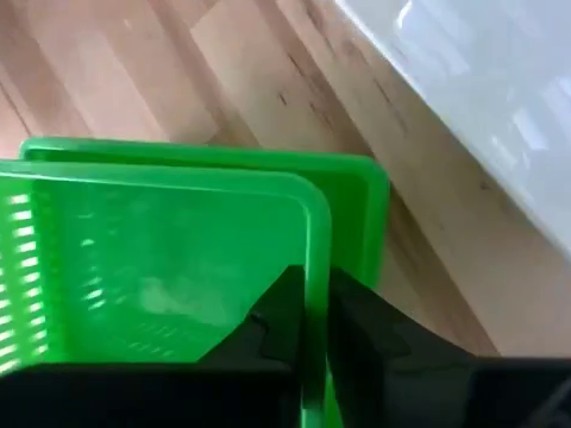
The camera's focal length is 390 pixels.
[request] Looking at this photo, what's the depth of the green basket at (136, 262) in centimetres?
[reply] 16.6
[request] Depth estimate for the spot at pixel (516, 131), please. Report lengths in centimetres.
[reply] 15.4
[request] Could you figure out which of the spot at pixel (425, 79) and the spot at pixel (83, 102) is farther away?
[reply] spot at pixel (83, 102)
[request] How much extra distance from the camera does the spot at pixel (27, 57) have compared with the spot at pixel (256, 306) in centimetres?
[reply] 16.2
